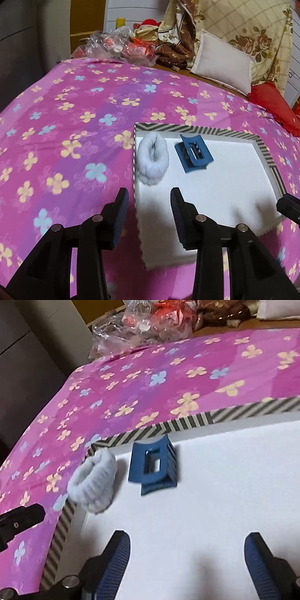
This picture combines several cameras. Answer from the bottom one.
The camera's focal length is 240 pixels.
**Question:** Tell me how far into the scene the fluffy white scrunchie seen at [94, 483] sits, measured from the camera. A rough figure will do.
**Answer:** The camera is 27 cm from the fluffy white scrunchie seen at [94, 483].

**Question:** How much distance separates the camera from the white floor seen at [233, 519]? A rough figure will do.
**Answer:** I'd estimate 20 cm.

**Question:** distance from camera to the point at [165, 527]? A rough figure will do.
**Answer:** 23 cm, roughly.

**Question:** Checking: how far is the point at [157, 439] from my camera right now? A rough figure will do.
**Answer:** That's 32 cm.

